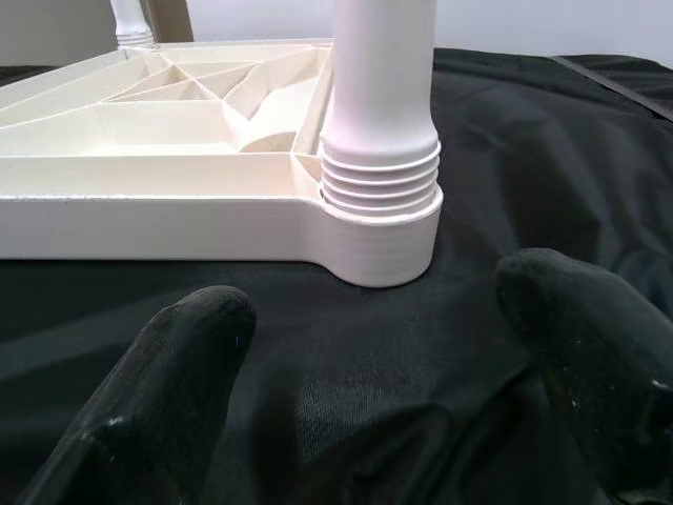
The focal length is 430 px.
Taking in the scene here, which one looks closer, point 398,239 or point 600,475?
point 600,475

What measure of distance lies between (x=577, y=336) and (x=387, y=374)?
7.1 centimetres

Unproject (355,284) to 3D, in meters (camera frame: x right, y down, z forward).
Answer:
(0.007, 0.015, 0.167)

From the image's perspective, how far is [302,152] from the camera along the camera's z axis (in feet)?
0.611

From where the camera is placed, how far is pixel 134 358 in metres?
0.067

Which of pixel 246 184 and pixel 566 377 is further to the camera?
pixel 246 184

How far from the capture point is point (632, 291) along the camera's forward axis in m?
0.070

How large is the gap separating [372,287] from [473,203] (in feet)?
0.265

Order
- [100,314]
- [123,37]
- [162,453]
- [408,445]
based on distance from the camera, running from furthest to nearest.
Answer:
[123,37]
[100,314]
[408,445]
[162,453]

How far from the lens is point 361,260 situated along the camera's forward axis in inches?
6.20

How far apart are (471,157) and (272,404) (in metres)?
0.194

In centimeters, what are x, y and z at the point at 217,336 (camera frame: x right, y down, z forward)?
(-2.2, 1.7, 7.9)

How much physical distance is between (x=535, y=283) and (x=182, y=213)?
0.425 feet

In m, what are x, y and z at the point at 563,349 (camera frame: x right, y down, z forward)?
(0.040, 0.018, 0.076)

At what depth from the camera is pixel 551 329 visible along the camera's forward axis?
0.259ft

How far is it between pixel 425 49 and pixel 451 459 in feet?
0.392

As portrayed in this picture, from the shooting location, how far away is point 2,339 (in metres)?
0.153

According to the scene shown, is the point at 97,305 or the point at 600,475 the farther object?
the point at 97,305

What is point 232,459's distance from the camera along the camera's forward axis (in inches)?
4.54

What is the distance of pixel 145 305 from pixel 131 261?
0.031 meters

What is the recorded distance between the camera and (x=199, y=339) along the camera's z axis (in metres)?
0.074

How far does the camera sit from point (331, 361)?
137mm

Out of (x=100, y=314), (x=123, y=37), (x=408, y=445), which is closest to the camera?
(x=408, y=445)
